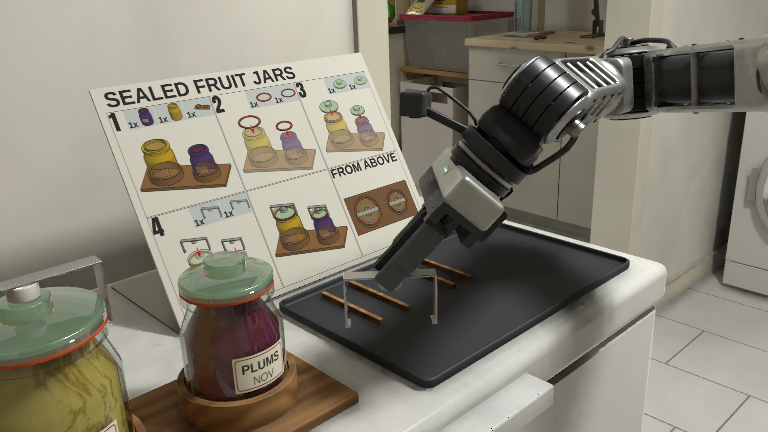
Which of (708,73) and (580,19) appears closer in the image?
(708,73)

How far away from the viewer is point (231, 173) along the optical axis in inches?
34.55

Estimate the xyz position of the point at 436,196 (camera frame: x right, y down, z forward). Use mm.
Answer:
(45, -17, 602)

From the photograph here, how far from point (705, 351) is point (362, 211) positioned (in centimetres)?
178.5

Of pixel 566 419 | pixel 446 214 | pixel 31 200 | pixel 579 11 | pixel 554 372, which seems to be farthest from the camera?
pixel 579 11

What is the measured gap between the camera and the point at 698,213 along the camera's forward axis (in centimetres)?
269.5

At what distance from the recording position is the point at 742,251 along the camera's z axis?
105.08 inches

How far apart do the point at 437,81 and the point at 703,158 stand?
191.7 centimetres

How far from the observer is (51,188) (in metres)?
0.99

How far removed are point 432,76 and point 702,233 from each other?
1.93m

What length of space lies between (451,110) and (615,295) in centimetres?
298.8

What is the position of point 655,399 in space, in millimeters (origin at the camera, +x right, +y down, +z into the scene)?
(808, 546, 2070)

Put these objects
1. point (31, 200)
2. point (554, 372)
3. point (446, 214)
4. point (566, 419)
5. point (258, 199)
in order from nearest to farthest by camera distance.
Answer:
point (446, 214)
point (554, 372)
point (566, 419)
point (258, 199)
point (31, 200)

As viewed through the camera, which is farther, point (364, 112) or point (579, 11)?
point (579, 11)

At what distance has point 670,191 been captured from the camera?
8.093 ft

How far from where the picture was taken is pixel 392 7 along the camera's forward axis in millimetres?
4032

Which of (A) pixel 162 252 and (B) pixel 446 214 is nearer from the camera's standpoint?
(B) pixel 446 214

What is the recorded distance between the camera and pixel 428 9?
13.005 feet

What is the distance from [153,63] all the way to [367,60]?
42.6 centimetres

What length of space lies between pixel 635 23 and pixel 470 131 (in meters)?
1.72

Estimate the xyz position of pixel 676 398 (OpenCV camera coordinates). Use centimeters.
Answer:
(87.2, 54.4, 207.2)

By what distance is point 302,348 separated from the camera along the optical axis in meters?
0.76

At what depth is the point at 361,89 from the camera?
41.28 inches
